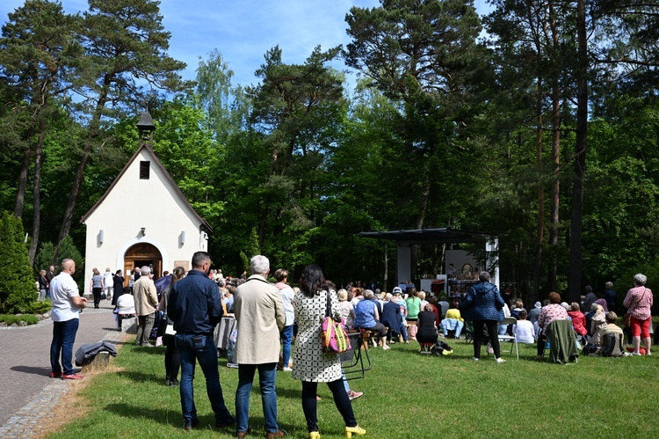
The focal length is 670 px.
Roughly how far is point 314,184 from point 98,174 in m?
14.1

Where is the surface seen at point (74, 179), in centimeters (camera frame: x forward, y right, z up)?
(4188, -1592, 247)

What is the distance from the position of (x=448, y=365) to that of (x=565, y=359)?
2.22 meters

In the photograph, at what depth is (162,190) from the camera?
33.4 meters

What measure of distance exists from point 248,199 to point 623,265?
858 inches

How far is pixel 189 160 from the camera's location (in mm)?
42938

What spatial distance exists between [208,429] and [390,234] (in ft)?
67.6

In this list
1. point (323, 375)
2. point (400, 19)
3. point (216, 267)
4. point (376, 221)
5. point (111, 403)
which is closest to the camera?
point (323, 375)

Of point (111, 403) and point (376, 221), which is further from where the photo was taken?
point (376, 221)

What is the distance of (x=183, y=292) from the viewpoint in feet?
22.7

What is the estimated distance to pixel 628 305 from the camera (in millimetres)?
13297

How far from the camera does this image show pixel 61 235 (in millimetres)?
38469

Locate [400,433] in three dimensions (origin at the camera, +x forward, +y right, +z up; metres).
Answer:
(6.68, 0.70, -2.12)

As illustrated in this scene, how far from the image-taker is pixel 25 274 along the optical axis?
19.5 m

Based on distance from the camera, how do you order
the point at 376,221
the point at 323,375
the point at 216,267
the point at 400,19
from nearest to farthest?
1. the point at 323,375
2. the point at 400,19
3. the point at 376,221
4. the point at 216,267

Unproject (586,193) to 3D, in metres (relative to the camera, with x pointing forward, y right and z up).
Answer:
(20.61, 7.89, 0.81)

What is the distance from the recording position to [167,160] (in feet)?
142

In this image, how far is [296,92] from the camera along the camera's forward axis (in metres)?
39.8

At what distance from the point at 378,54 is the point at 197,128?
1567cm

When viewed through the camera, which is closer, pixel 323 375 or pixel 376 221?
pixel 323 375

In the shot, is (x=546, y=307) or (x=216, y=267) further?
(x=216, y=267)

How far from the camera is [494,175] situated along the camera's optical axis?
3300 centimetres

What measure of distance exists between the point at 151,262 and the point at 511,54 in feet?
64.7
